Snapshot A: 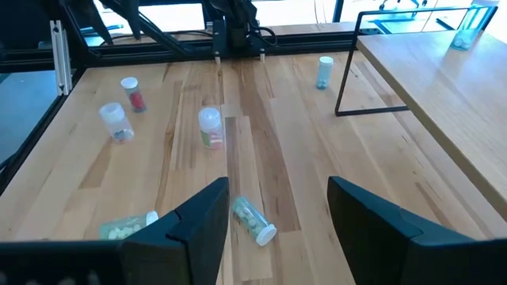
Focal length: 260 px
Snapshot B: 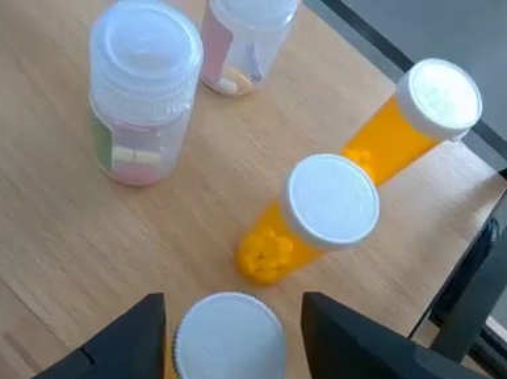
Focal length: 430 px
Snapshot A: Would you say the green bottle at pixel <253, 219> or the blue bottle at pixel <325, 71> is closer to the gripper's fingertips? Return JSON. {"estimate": "green bottle"}
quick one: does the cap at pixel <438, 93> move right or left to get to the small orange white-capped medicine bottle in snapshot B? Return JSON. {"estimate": "left"}
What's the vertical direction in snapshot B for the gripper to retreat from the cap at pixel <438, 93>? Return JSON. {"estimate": "down"}
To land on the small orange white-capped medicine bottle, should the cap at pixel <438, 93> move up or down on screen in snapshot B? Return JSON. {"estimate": "down"}
